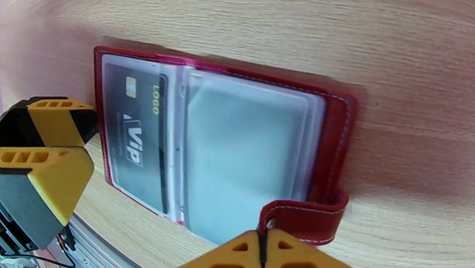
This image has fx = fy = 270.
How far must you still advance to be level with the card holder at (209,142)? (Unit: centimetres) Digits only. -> 4.4
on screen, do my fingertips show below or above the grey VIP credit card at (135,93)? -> below
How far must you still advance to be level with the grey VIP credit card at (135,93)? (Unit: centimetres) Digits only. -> 6.7
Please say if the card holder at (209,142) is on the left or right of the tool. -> left
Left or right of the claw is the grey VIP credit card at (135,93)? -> left
